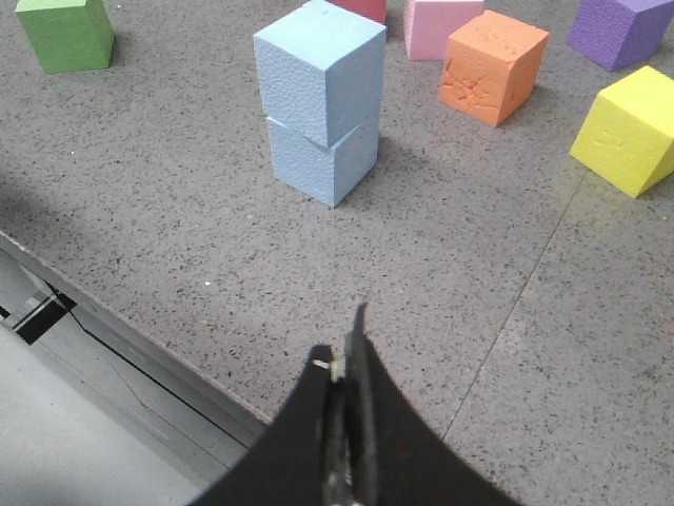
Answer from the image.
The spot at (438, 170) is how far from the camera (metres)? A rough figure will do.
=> From the viewpoint of this photo, the spot at (438, 170) is 0.41 m away.
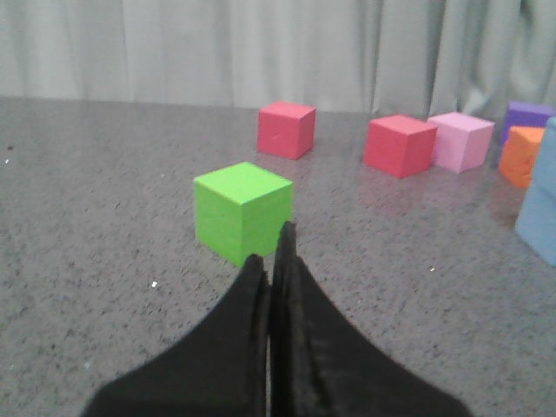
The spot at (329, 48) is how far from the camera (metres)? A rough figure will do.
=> From the viewpoint of this photo, the spot at (329, 48) is 0.75 m away.
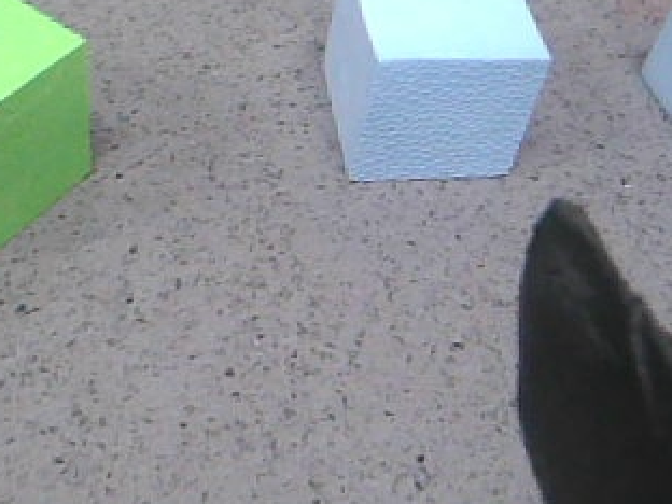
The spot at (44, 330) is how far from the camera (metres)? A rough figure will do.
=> From the viewpoint of this photo, the spot at (44, 330) is 0.33 m away.
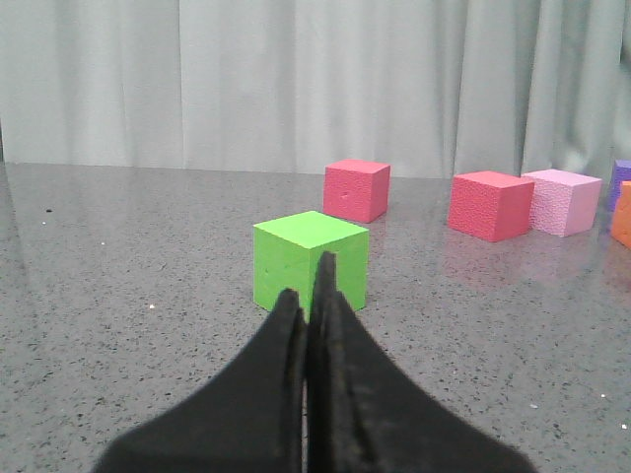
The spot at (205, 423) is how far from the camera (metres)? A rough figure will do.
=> From the viewpoint of this photo, the spot at (205, 423) is 0.06 m away.
